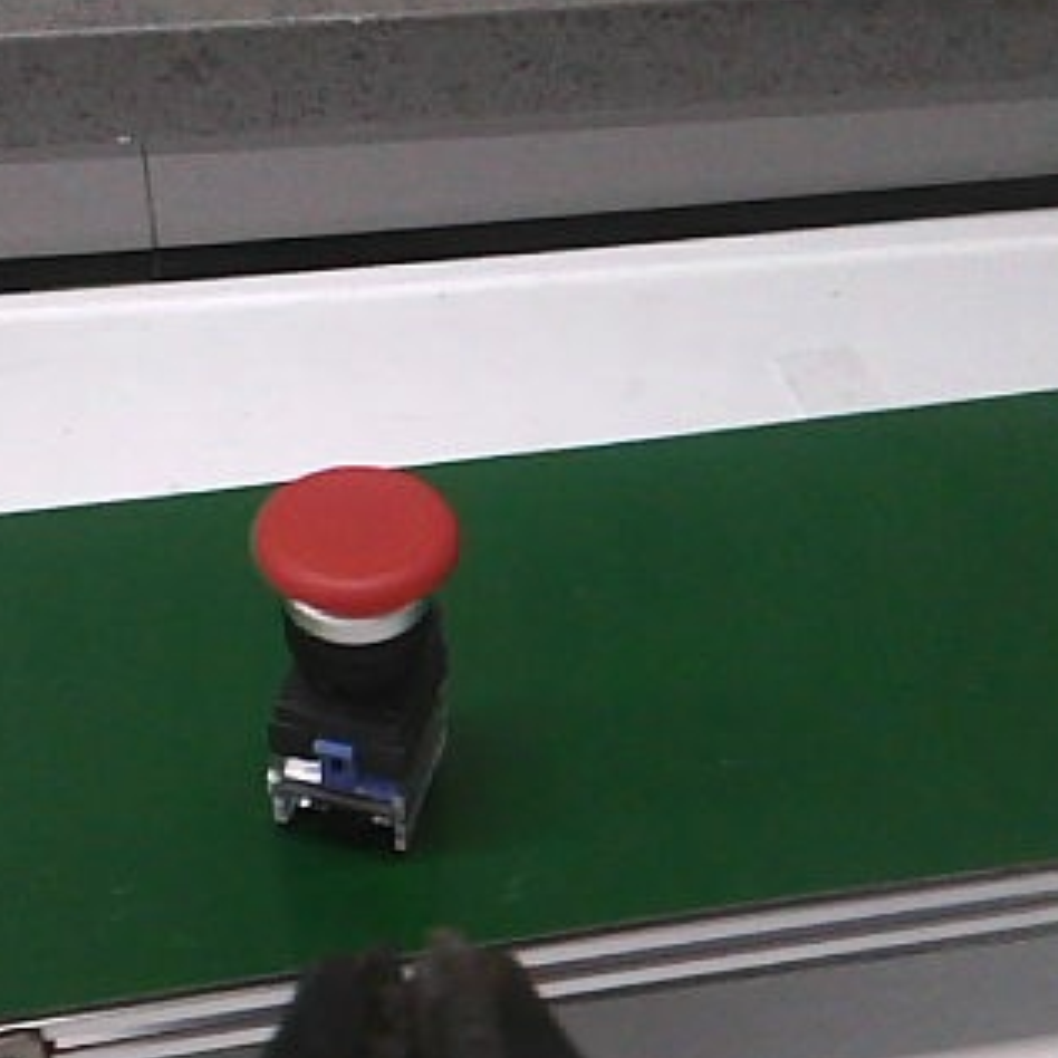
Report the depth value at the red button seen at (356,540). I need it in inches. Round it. 12
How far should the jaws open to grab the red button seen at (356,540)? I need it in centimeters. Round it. 4
